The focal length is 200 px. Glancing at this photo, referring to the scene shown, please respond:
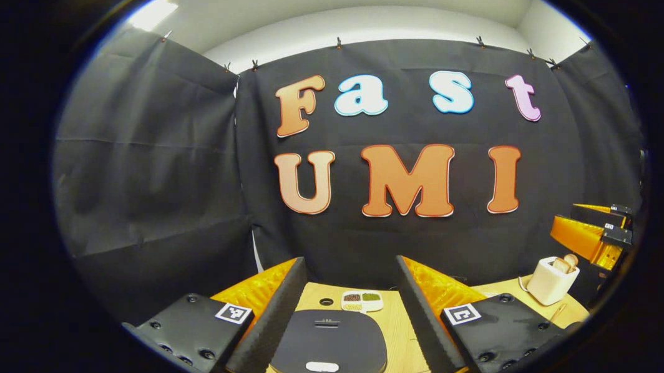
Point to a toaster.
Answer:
[551,279]

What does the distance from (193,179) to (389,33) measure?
1420 millimetres

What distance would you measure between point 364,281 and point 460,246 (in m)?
0.471

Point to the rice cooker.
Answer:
[329,347]

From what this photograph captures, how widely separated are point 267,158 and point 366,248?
2.450 feet

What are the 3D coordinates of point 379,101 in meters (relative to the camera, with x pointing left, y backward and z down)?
(-0.197, -0.759, -0.412)

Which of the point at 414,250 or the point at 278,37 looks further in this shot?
the point at 278,37

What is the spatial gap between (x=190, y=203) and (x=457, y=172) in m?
1.121

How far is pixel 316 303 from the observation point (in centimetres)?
70.8

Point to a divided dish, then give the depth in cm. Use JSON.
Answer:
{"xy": [362, 300], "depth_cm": 66.2}

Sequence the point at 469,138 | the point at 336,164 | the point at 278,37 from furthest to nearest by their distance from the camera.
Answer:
the point at 278,37
the point at 336,164
the point at 469,138

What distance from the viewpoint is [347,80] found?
0.825m

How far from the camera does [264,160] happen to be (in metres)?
1.075

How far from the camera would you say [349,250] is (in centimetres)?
85.6

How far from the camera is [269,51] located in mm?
1077

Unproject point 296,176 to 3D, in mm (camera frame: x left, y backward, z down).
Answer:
(172, -954, -56)

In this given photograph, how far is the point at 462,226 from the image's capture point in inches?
25.03

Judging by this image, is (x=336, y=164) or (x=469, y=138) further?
(x=336, y=164)

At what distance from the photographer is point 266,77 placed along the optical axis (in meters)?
1.043

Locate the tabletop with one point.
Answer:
(399, 334)

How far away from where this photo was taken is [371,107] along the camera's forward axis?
775 millimetres
